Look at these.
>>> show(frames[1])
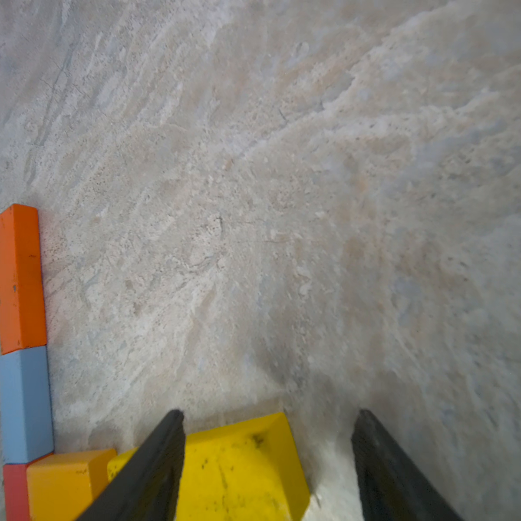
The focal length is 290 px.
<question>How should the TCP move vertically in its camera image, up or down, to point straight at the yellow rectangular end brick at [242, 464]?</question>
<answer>down</answer>
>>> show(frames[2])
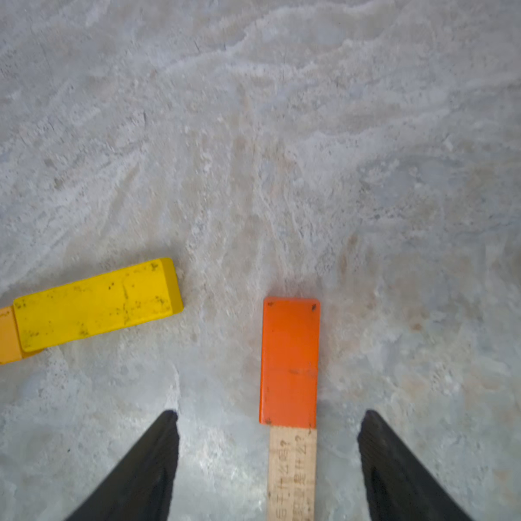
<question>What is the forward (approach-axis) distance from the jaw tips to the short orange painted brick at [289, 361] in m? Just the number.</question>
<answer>0.05</answer>
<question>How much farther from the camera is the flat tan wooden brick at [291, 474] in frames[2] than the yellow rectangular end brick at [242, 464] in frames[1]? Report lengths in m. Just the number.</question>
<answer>0.05</answer>
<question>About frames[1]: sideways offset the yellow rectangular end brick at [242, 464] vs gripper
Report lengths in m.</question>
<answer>left 0.01</answer>
